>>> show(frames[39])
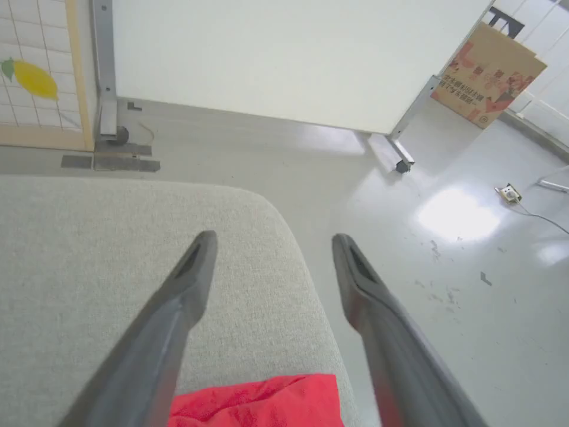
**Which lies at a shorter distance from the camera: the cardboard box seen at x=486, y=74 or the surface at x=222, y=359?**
the surface at x=222, y=359

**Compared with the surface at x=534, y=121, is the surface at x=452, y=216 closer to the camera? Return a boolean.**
true

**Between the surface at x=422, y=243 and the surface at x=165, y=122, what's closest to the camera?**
the surface at x=165, y=122

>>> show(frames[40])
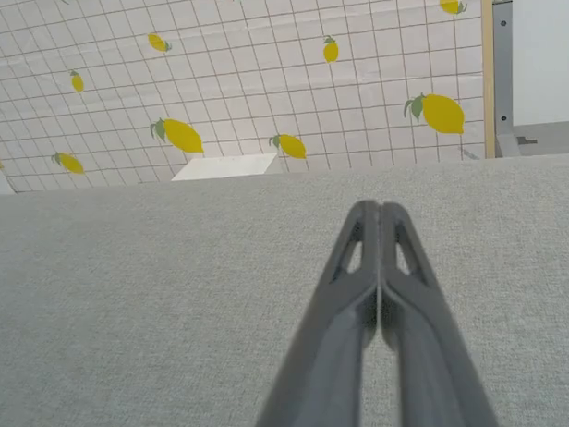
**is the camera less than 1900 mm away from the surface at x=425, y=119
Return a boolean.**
true

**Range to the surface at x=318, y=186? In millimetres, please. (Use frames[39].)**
about 1144 mm

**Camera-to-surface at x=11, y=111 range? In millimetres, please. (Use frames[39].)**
about 646 mm

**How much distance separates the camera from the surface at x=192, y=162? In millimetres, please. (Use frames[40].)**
about 1111 mm

